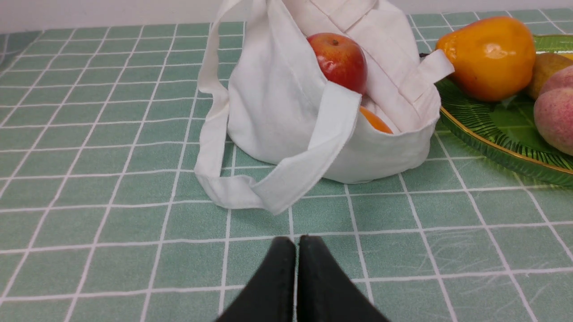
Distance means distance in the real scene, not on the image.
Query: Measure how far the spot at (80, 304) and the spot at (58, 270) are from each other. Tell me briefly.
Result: Around 0.035 m, point to point.
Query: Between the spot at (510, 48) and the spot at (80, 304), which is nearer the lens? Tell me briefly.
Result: the spot at (80, 304)
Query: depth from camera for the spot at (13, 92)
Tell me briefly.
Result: 0.444 m from the camera.
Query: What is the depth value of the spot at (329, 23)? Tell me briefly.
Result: About 0.403 m.
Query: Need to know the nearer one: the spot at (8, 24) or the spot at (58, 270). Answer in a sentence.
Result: The spot at (58, 270) is nearer the lens.
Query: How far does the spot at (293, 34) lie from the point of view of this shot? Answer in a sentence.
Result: I'd say 0.268 m.
